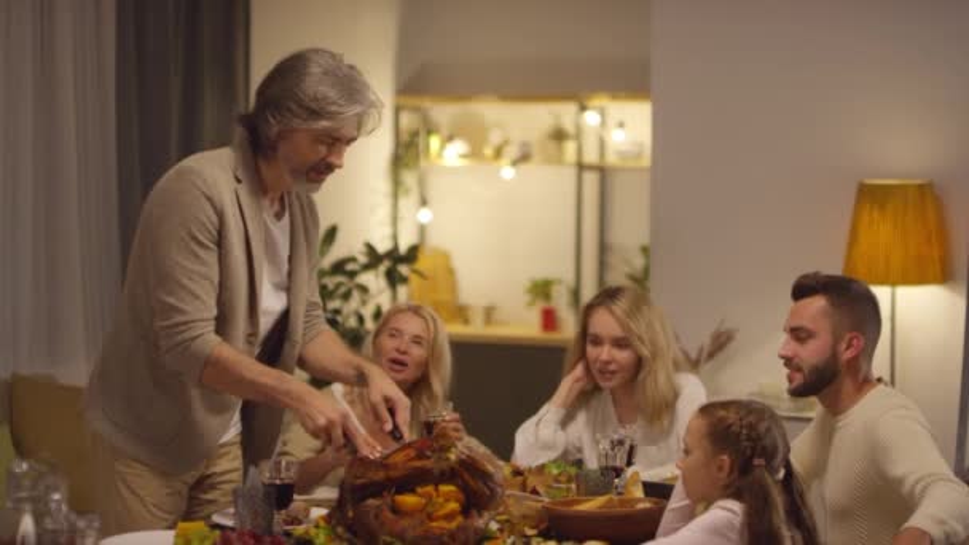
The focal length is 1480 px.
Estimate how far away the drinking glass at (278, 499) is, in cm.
267.0
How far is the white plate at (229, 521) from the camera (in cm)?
267.8
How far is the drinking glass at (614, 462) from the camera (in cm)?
302.7
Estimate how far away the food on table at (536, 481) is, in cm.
310.0
